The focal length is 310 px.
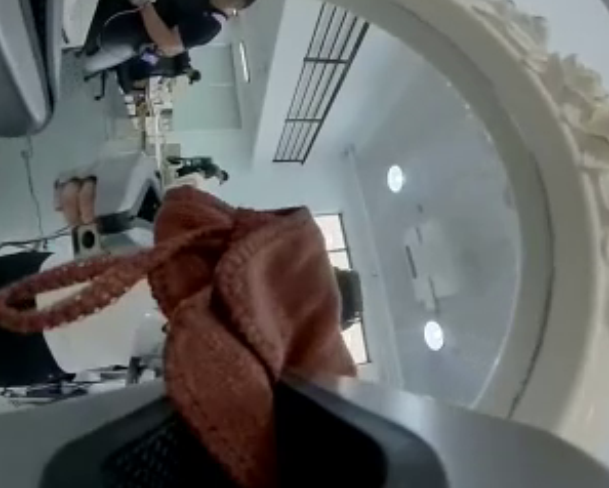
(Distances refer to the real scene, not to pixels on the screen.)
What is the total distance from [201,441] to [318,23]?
4510 millimetres

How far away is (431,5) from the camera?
21.0 cm

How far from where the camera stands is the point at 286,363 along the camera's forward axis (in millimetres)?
106

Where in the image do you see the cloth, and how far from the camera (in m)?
[236,312], 0.094 m

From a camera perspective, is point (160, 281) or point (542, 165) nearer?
point (160, 281)

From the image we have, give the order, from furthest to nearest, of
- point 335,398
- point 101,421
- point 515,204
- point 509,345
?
point 515,204, point 509,345, point 335,398, point 101,421

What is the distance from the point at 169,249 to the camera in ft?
0.335

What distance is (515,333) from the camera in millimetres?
170

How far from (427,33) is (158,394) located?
304 millimetres

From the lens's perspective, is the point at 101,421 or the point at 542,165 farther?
the point at 542,165

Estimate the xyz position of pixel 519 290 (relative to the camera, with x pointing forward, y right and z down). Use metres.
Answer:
(0.186, 0.139, 0.032)

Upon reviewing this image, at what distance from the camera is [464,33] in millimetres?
209

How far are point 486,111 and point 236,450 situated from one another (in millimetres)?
271

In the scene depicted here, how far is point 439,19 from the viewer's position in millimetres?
213

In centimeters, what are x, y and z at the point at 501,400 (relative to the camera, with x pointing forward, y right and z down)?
(14.8, 10.5, 8.4)

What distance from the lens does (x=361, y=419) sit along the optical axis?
69mm

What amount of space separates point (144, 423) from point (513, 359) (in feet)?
0.602

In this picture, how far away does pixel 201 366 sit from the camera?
80 mm
